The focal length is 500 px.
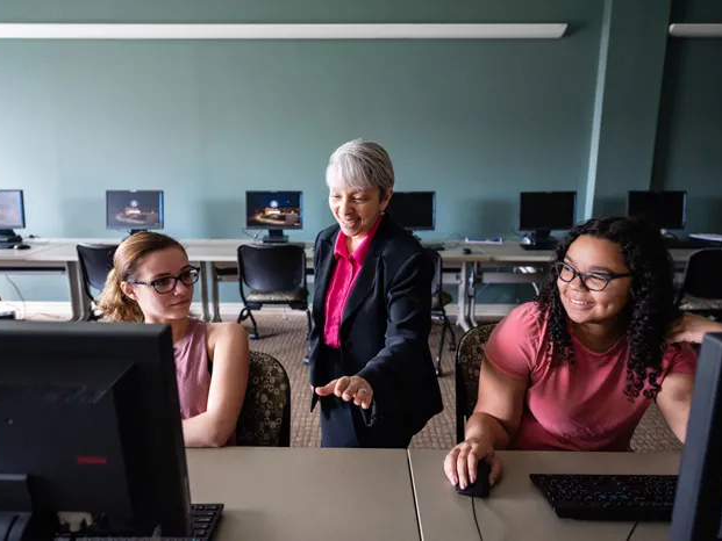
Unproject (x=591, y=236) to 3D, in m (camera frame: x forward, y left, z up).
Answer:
(1.19, -0.55, 0.08)

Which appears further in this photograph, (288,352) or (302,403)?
(288,352)

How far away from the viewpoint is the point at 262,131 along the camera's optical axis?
4387mm

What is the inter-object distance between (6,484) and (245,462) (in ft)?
1.85

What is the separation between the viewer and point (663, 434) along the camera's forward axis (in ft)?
8.84

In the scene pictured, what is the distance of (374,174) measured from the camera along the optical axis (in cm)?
134

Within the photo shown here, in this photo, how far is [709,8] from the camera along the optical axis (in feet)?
13.6

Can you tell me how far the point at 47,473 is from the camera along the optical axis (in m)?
0.57

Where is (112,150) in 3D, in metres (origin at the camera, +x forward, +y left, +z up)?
(4.40, 2.21, 1.07)

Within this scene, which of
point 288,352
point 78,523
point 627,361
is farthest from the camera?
point 288,352

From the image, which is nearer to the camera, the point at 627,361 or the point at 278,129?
the point at 627,361

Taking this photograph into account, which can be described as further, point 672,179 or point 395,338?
point 672,179

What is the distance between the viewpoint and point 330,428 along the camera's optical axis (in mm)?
1500

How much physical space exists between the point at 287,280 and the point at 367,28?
216 cm

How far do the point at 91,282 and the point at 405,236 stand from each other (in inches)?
126

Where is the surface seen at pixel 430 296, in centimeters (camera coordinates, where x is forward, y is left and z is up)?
(140, -19, -7)

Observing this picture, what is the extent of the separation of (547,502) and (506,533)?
13 centimetres

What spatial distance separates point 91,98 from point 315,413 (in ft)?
11.3

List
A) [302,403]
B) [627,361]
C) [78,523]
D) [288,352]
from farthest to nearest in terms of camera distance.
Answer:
[288,352], [302,403], [627,361], [78,523]

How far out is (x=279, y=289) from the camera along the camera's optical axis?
3.66 m

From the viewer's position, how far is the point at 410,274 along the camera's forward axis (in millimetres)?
1343

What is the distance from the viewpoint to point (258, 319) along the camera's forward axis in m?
4.60

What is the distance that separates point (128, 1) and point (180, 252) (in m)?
3.85
